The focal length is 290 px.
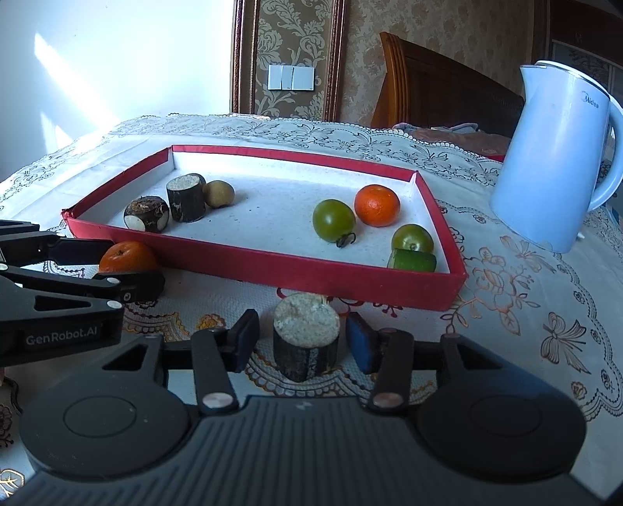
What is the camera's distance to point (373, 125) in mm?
1186

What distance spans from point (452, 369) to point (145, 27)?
1049mm

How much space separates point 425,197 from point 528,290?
140mm

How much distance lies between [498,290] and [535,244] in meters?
0.144

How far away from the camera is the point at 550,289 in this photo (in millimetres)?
203

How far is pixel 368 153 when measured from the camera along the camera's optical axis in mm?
466

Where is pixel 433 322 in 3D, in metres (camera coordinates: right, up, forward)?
(0.088, -0.051, 0.177)

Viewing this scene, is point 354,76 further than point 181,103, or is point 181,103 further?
point 354,76

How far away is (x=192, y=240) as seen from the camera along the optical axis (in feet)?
0.575

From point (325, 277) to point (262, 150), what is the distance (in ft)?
0.688

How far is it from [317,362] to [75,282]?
0.376 feet

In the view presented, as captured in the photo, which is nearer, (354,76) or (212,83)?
(212,83)

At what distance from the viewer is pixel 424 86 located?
108.8 cm

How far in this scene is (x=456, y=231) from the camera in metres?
0.276

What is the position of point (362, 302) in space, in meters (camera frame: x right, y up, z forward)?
(0.040, -0.037, 0.189)

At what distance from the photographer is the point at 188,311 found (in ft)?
0.564

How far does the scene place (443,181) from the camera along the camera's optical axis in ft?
1.275

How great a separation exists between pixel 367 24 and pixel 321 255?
3.871 ft

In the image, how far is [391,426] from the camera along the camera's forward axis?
0.156 feet

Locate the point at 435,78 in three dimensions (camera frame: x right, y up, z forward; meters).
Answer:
(0.639, 0.803, 1.117)

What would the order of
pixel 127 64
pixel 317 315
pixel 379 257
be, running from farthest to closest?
pixel 127 64 > pixel 379 257 > pixel 317 315

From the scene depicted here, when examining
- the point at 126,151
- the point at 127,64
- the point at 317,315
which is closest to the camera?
the point at 317,315

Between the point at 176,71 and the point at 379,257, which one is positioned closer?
the point at 379,257
